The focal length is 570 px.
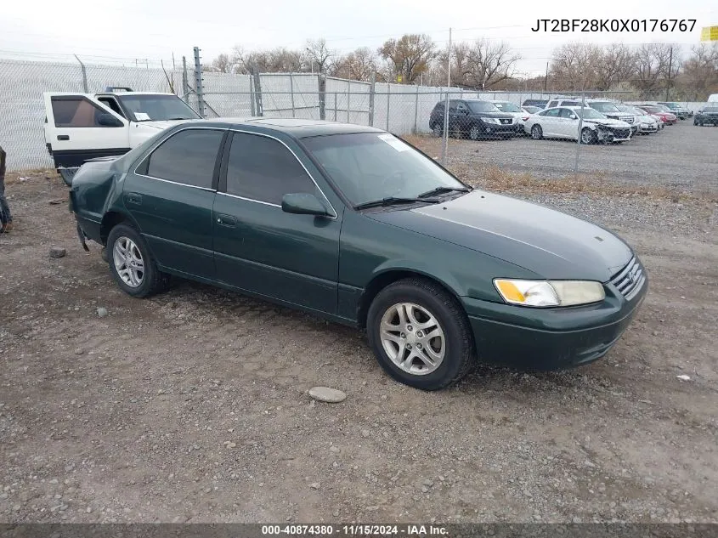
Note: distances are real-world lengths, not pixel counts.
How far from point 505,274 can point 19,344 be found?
11.6 feet

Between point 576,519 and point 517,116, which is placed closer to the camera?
point 576,519

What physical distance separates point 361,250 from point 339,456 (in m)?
1.27

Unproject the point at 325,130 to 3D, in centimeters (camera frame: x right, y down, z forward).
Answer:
(-25, -105, 434)

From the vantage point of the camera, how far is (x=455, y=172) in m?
13.3

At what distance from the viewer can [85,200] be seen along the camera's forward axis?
529 centimetres

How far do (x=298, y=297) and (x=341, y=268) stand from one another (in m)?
0.48

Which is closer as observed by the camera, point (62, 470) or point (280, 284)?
point (62, 470)

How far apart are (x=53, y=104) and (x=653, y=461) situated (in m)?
11.7

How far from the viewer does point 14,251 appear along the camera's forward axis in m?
6.67

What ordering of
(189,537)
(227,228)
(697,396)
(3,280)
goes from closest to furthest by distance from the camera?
1. (189,537)
2. (697,396)
3. (227,228)
4. (3,280)

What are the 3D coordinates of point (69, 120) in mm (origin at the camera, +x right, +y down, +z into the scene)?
(-5562, -2855, 10953)

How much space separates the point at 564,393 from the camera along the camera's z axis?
11.7ft

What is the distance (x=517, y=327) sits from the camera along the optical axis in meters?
3.13

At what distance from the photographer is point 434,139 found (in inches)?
862

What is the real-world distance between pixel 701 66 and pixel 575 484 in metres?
70.7

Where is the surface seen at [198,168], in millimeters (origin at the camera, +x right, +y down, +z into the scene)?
(-1260, -787, 4477)

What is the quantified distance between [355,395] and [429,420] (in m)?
0.51

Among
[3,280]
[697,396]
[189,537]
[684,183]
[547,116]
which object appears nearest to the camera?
[189,537]

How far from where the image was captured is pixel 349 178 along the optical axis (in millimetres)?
3979

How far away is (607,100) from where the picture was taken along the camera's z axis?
1013 inches

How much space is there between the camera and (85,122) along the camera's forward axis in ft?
35.9

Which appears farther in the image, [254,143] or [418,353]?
[254,143]
